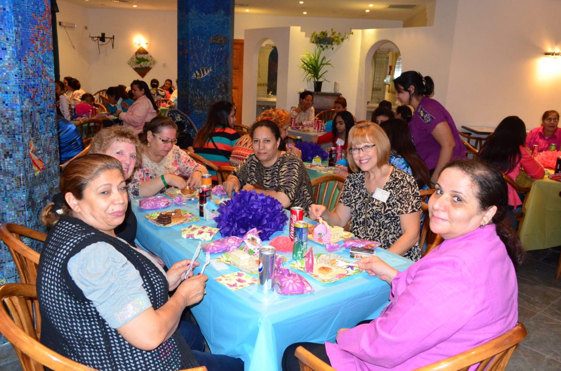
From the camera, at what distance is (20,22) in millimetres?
2405

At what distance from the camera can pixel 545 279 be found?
161 inches

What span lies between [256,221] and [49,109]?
58.9 inches

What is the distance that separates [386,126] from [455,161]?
2.00 metres

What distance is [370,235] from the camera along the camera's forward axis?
107 inches

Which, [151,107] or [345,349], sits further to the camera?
[151,107]

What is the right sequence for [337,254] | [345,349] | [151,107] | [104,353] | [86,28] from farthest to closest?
[86,28]
[151,107]
[337,254]
[345,349]
[104,353]

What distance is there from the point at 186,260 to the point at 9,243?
2.55 feet

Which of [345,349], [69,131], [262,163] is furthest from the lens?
[69,131]

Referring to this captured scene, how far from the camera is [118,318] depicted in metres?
1.36

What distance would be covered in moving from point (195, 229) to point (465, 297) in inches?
61.9

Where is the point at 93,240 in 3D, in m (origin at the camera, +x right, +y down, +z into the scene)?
(-0.59, 0.17, 1.40)

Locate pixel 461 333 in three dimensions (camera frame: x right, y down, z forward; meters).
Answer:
(0.58, 0.47, 1.42)

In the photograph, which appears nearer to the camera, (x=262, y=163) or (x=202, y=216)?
(x=202, y=216)

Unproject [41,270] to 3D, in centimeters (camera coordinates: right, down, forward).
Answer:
(-77, 27, 143)

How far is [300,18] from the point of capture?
41.9 ft

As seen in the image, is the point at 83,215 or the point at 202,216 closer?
the point at 83,215

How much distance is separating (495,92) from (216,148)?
617 cm

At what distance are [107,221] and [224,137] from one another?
3151 mm

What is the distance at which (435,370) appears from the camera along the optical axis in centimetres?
129

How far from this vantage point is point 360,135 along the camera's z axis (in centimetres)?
268

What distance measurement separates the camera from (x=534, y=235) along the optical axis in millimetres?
4494

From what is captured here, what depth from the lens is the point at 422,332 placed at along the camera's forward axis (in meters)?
1.40
